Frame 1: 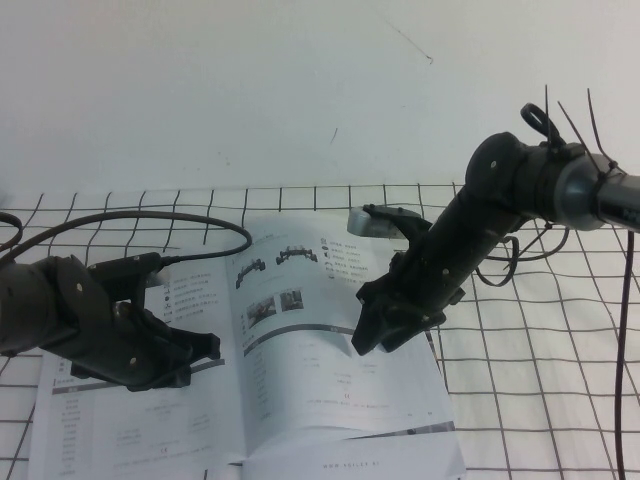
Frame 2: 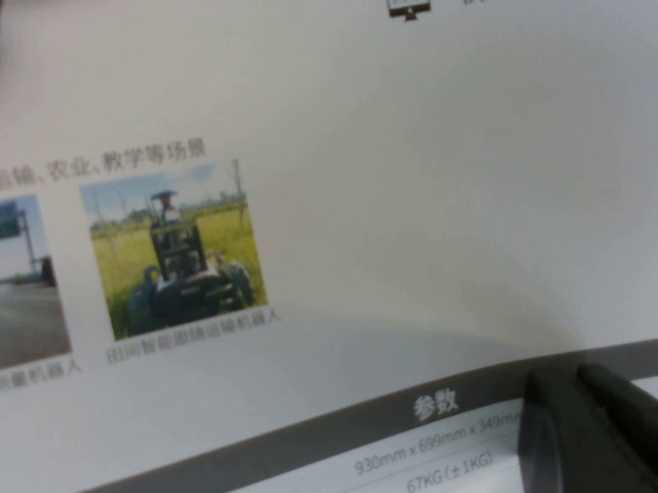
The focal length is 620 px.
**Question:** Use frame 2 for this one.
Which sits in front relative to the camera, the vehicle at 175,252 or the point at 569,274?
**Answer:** the vehicle at 175,252

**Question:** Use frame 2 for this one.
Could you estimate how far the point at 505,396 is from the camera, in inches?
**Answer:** 5.2 inches

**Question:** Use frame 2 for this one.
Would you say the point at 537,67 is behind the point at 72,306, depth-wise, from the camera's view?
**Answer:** yes

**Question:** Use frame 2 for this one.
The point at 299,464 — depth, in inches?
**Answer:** 4.7 inches

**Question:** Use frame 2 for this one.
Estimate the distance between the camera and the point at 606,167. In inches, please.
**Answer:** 5.6 inches

